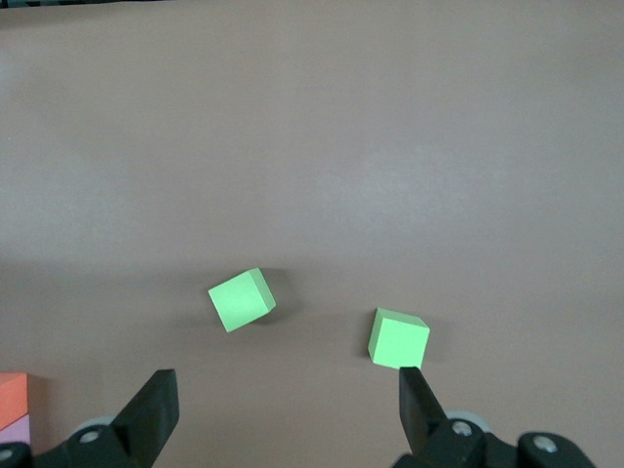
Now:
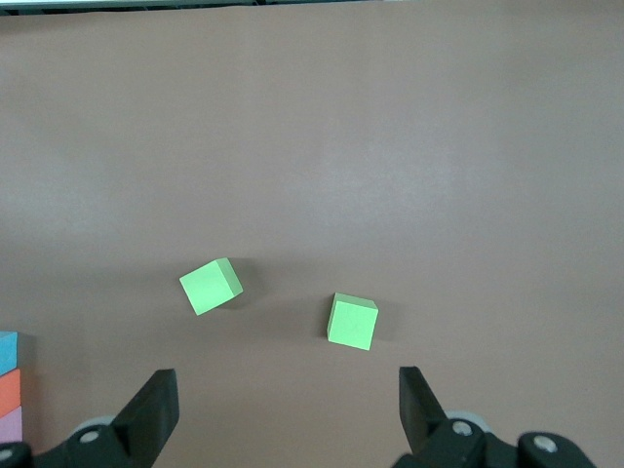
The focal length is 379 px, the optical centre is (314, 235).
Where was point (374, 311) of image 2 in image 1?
[425, 330]
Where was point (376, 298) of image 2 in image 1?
[425, 315]
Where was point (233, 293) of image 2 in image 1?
[267, 308]
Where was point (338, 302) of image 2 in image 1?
[385, 320]
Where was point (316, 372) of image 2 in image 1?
[356, 396]
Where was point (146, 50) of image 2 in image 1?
[174, 42]
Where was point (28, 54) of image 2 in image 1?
[49, 47]
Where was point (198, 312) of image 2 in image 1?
[228, 328]
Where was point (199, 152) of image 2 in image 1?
[229, 152]
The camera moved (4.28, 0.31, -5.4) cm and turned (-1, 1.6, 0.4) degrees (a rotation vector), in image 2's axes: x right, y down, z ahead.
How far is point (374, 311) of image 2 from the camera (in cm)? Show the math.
In image 1: (425, 330)
Lens distortion: small
Without the rotation = (425, 330) rotated by (1, -1.6, -0.4) degrees = (414, 322)
Parallax in x = 414 - 374 = 40 px
Pixels from centre = 414 - 314 = 100 px
Depth = (focal length · move right - pixels from centre · move ahead) / parallax = (379 · 4.28 - 100 · (-5.4)) / 40 = (1622.12 - (-540)) / 40 = 2162.12 / 40 = 54.1 cm
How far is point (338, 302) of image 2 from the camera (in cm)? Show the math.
In image 1: (385, 320)
Lens distortion: small
Without the rotation = (385, 320) rotated by (1, -1.6, -0.4) degrees = (374, 312)
Parallax in x = 374 - 338 = 36 px
Pixels from centre = 374 - 314 = 60 px
Depth = (focal length · move right - pixels from centre · move ahead) / parallax = (379 · 4.28 - 60 · (-5.4)) / 36 = (1622.12 - (-324)) / 36 = 1946.12 / 36 = 54.1 cm
